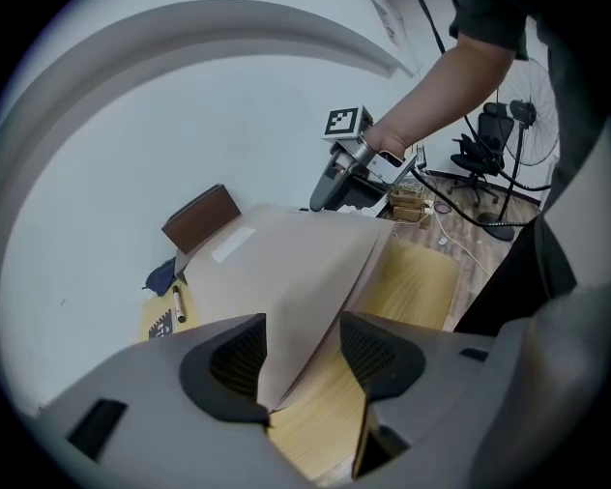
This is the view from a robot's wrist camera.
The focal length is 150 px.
From where the camera stands, is the spot at pixel column 172, row 211 or the spot at pixel column 295, row 150 closer? Reply in plain English. The spot at pixel column 172, row 211, by the look of it.
please estimate depth for the spot at pixel column 405, row 204
(Unit: m) Answer in a sentence. The depth is 1.22 meters.
In this image, which is closer: the spot at pixel column 343, row 115 or the spot at pixel column 303, row 151? Answer in a sentence. The spot at pixel column 343, row 115 is closer to the camera.
Say the depth of the spot at pixel column 181, row 219. (Unit: m) Tell me briefly. Depth: 0.30 meters.
how far away is the spot at pixel column 295, row 150 from the spot at pixel column 181, row 219
(Unit: m) Answer in a sentence. It's about 0.52 meters.
Estimate depth: the spot at pixel column 218, row 165. (Unit: m) Answer in a sentence. It's roughly 0.41 meters from the lens.
